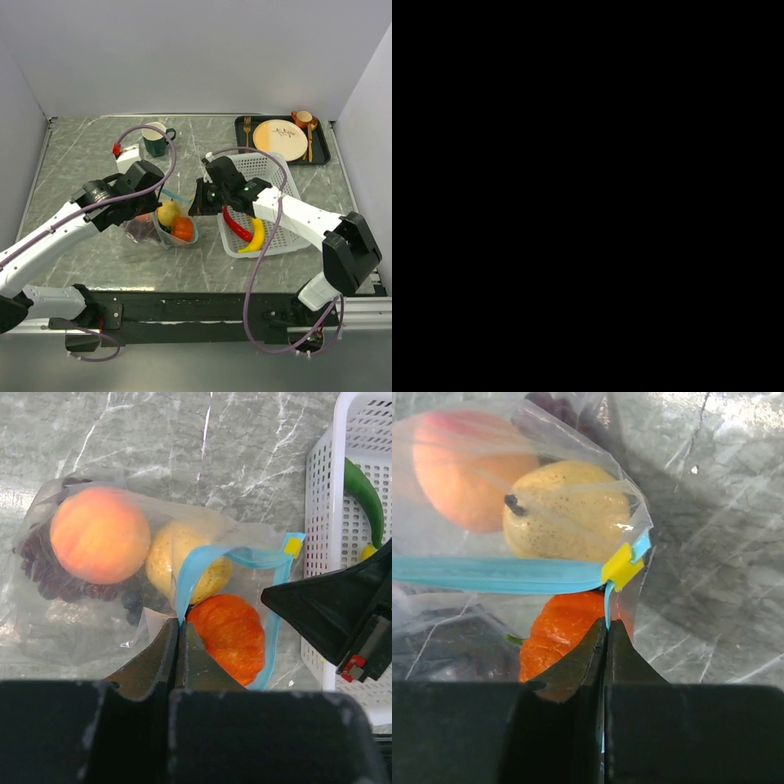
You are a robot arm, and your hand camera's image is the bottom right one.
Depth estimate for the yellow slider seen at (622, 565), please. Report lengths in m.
Approximately 0.121 metres.

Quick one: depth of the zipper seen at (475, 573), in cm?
Approximately 12.4 centimetres.

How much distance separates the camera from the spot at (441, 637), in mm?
Approximately 454 millimetres.

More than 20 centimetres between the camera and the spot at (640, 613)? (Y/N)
Y.

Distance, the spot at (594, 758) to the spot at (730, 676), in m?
Approximately 0.209 metres.

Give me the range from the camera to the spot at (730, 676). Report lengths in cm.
Approximately 24.9 centimetres.

